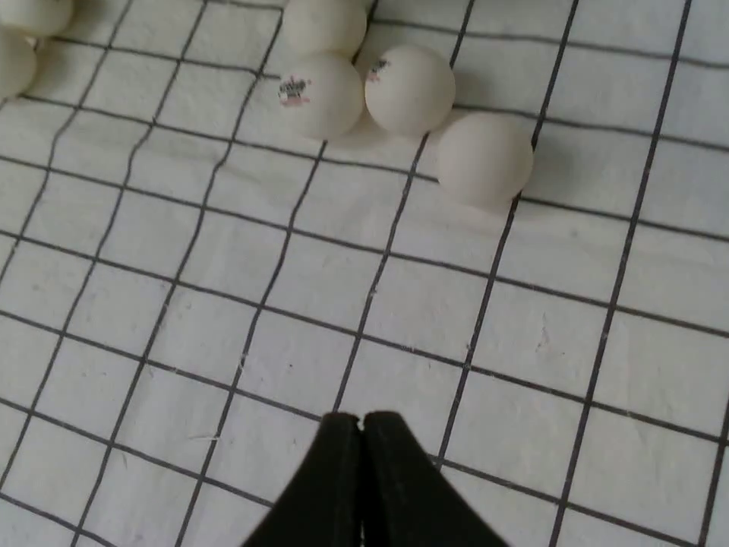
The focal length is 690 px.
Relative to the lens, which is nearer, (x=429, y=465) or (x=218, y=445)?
(x=429, y=465)

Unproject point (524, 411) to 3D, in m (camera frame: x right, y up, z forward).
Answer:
(0.066, -0.057, 0.289)

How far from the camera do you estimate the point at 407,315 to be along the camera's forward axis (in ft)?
1.031

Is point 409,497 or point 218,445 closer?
point 409,497

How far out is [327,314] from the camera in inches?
12.67

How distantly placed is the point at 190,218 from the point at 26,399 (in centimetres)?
12.2

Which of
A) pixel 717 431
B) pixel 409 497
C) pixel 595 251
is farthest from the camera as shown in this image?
pixel 595 251

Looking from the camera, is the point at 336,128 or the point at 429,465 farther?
the point at 336,128

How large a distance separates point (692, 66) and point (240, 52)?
0.235 metres

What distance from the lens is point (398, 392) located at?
11.89 inches

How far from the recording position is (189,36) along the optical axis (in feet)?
1.335

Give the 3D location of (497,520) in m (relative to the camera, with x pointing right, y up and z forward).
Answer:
(0.053, -0.099, 0.278)

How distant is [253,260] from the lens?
1.117ft

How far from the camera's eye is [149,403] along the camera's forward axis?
325 mm

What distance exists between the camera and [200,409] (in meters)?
0.318

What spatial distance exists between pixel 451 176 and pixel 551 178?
49 mm

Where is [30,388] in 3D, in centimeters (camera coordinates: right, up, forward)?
(-16.8, -5.8, 34.1)

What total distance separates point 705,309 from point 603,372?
4.9 centimetres

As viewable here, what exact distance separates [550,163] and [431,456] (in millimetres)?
148

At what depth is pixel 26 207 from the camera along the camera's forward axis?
383 millimetres

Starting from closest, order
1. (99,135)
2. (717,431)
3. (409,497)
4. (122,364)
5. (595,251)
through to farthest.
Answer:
(409,497)
(717,431)
(595,251)
(122,364)
(99,135)

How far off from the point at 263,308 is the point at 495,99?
0.156 meters

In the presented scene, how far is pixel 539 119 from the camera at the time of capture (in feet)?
1.120
